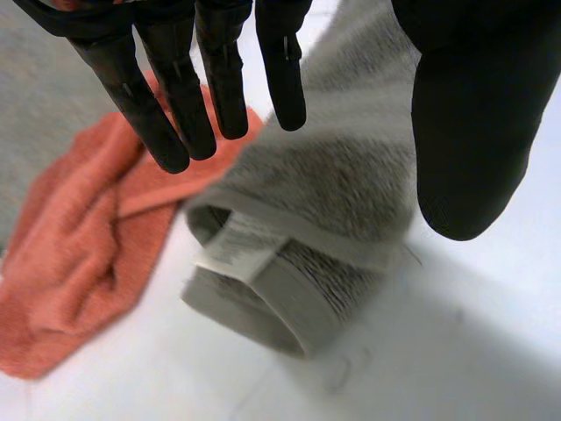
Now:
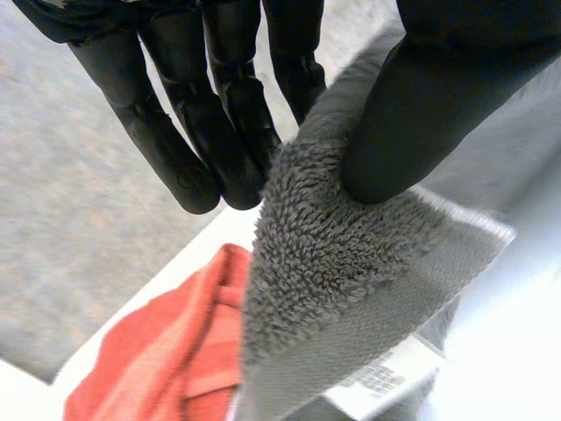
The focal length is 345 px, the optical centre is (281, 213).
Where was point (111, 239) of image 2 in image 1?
[40, 95]
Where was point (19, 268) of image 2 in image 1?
out of view
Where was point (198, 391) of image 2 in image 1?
[131, 210]
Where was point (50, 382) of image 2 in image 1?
[0, 256]
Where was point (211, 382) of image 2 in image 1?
[146, 201]
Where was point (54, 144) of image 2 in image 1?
out of view
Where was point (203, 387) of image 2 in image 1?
[137, 206]
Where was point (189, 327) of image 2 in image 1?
[117, 146]
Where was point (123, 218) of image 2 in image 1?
[49, 69]
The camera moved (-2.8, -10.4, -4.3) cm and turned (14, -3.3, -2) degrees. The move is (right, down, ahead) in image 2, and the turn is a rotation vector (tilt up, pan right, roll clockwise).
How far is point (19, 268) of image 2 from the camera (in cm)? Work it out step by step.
Match in image 1: out of view, so can't triangulate
Estimated depth: about 54.4 cm
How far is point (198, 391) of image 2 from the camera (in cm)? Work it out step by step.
Match in image 1: (131, 210)
Lens distortion: small
Without the rotation = (131, 210) rotated by (-14, 3.3, 2) degrees = (149, 290)
Parallax in y = 290 - 391 = -101 px
Pixels from centre = 290 - 213 = 77 px
Depth = (focal length * move down - pixels from centre * move ahead) / parallax = (345 * (-10.4) - 77 * (-4.3)) / (-101) = (-3588 - (-331.1)) / (-101) = -3256.9 / (-101) = 32.2 cm
